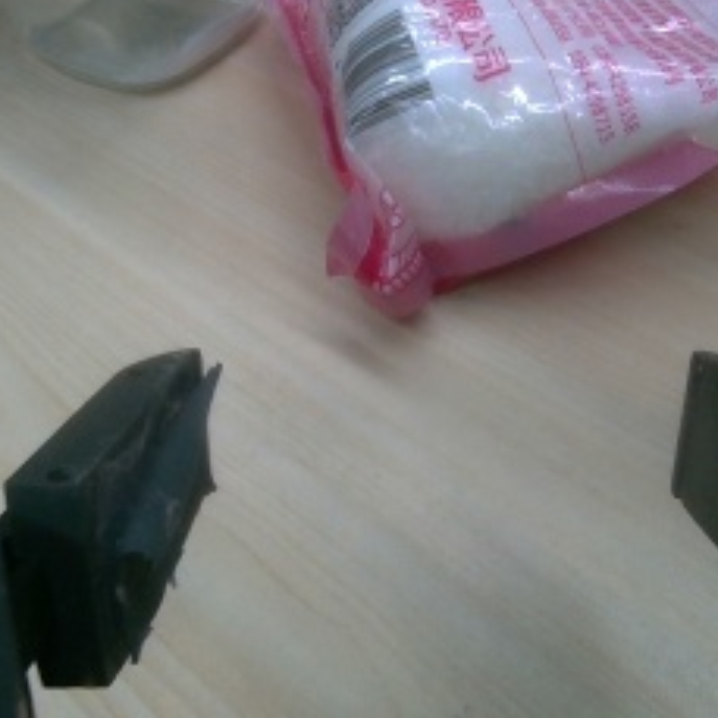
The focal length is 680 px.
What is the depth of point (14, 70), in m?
0.238
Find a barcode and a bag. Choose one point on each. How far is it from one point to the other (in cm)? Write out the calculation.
Barcode: at (387, 83), depth ≈ 14.9 cm
Bag: at (537, 92), depth ≈ 14.2 cm
Gap in the image plane ≈ 3.2 cm
Depth gap = 14.9 - 14.2 = 0.7 cm
Distance = sqrt(gap in the image plane^2 + depth gap^2) = sqrt(3.2^2 + 0.7^2) = 3.3 cm
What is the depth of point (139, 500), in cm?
7.2
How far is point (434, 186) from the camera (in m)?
0.148
